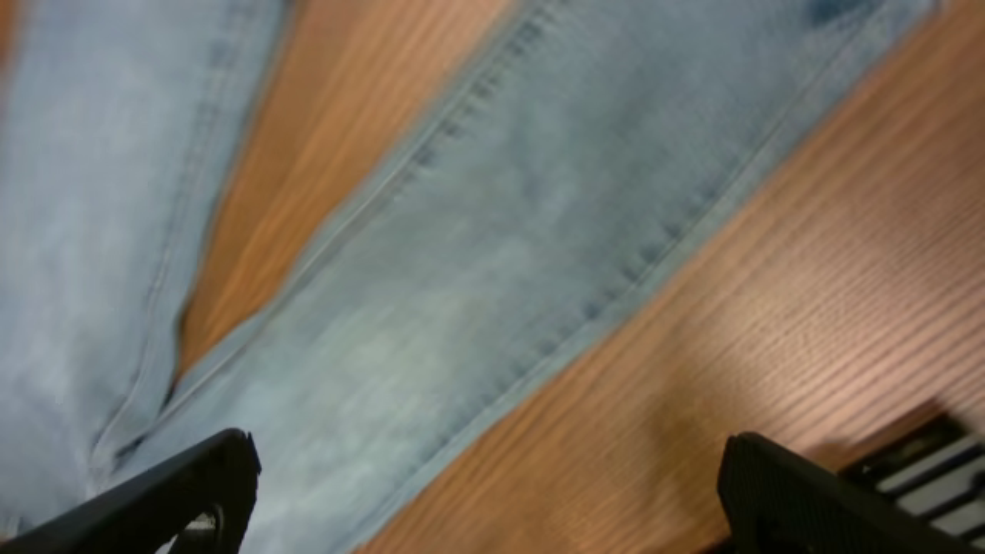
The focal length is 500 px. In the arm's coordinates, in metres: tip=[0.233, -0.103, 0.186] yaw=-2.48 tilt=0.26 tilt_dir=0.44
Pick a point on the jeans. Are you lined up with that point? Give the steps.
Jeans: pixel (631, 106)
Spot straight below the gripper: (580, 213)
Error right in the image ≈ 0.022 m
Error up in the image ≈ 0.055 m
Image right, in the arm's axes = (cos(yaw), sin(yaw)) = (cos(-2.48), sin(-2.48)) = (-0.789, -0.614)
Image up, in the arm's axes = (-sin(yaw), cos(yaw)) = (0.614, -0.789)
Move = error right * image right + error up * image up = 0.022 * (-0.789, -0.614) + 0.055 * (0.614, -0.789) = (0.016, -0.057) m
New position = tip + move = (0.233, -0.103) + (0.016, -0.057) = (0.249, -0.160) m
Length of the move = sqrt(0.016^2 + (-0.057)^2) = 0.059 m
Lined up (within 0.02 m)? 0.059 >= 0.02, so no
